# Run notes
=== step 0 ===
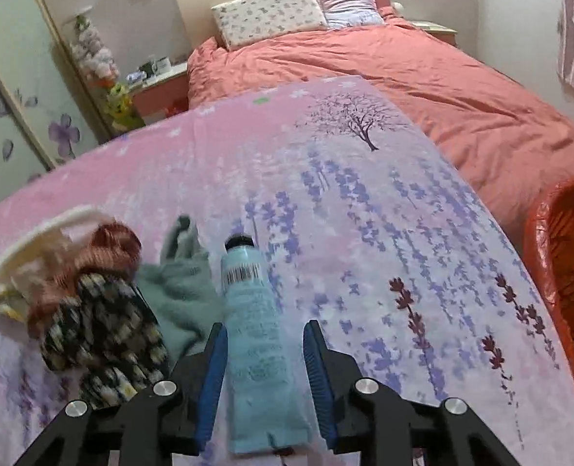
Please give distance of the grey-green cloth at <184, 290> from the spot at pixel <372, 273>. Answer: 10.2 centimetres
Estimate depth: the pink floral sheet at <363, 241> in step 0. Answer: 17.9 centimetres
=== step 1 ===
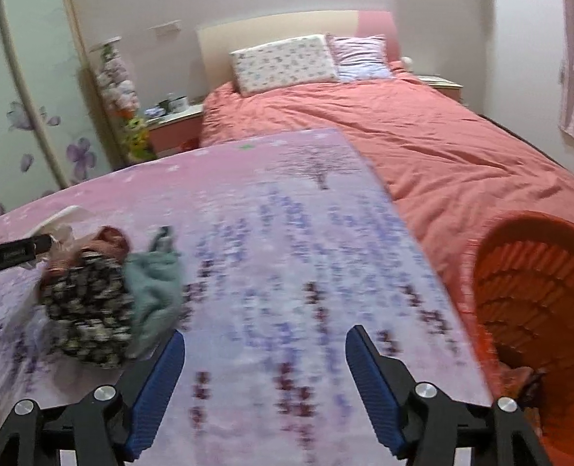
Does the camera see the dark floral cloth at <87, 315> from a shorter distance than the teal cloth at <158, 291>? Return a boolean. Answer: True
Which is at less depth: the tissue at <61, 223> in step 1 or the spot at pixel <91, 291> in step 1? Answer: The spot at pixel <91, 291> in step 1
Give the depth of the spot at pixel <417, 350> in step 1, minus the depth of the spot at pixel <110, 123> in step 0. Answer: -177.8 centimetres
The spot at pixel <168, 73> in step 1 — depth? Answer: 185.5 centimetres
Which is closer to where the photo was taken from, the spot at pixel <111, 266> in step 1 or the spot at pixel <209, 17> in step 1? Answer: The spot at pixel <111, 266> in step 1
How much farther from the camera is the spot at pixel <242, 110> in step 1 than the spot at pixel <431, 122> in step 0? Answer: 75.8 centimetres
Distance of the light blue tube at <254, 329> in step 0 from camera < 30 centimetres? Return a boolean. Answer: True
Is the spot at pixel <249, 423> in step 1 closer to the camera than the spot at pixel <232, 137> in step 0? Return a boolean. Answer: True
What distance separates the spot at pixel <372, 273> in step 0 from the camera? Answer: 16.4 centimetres
